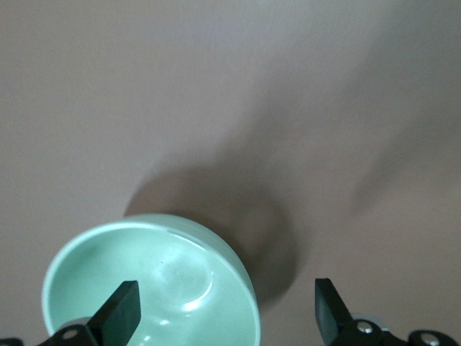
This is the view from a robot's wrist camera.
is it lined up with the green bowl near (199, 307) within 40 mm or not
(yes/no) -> No
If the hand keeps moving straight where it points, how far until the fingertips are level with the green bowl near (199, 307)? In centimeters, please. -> 5.2 cm
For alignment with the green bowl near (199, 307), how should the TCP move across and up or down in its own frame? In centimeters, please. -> 2.5 cm left / 4.6 cm down
